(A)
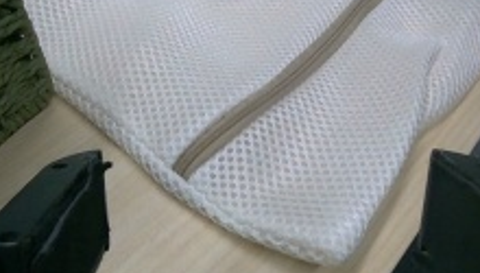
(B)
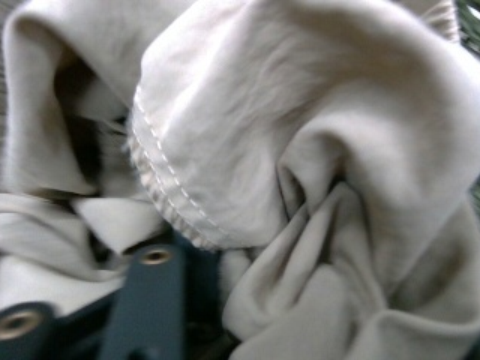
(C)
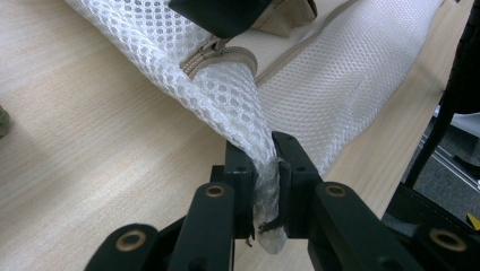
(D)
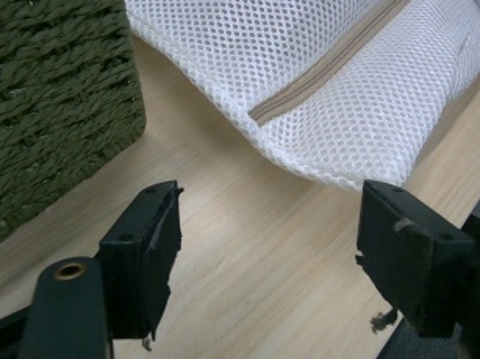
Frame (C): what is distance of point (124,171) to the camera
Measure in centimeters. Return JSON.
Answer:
{"answer_cm": 12.2}
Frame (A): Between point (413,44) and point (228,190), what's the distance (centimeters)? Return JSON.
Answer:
{"answer_cm": 14.9}
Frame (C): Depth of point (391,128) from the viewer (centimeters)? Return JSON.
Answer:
{"answer_cm": 17.8}
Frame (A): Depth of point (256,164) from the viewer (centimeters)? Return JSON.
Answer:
{"answer_cm": 21.7}
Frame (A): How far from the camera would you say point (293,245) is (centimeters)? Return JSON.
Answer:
{"answer_cm": 19.2}
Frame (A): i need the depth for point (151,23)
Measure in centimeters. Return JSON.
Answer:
{"answer_cm": 26.0}
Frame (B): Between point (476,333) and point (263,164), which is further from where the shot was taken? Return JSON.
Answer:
{"answer": "point (263,164)"}
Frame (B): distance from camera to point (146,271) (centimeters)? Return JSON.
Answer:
{"answer_cm": 7.0}
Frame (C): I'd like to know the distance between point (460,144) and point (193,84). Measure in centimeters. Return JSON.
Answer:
{"answer_cm": 143.4}
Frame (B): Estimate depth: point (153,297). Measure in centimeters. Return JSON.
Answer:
{"answer_cm": 6.3}
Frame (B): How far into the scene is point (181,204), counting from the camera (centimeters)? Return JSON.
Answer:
{"answer_cm": 8.1}
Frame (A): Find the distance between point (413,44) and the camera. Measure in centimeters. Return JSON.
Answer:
{"answer_cm": 27.8}
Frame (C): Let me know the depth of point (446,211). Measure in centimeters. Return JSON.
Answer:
{"answer_cm": 30.1}
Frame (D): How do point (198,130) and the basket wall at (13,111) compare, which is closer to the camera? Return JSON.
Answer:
{"answer": "basket wall at (13,111)"}
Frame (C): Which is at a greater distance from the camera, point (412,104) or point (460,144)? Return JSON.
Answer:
{"answer": "point (460,144)"}
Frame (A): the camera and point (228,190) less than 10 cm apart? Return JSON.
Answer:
{"answer": false}
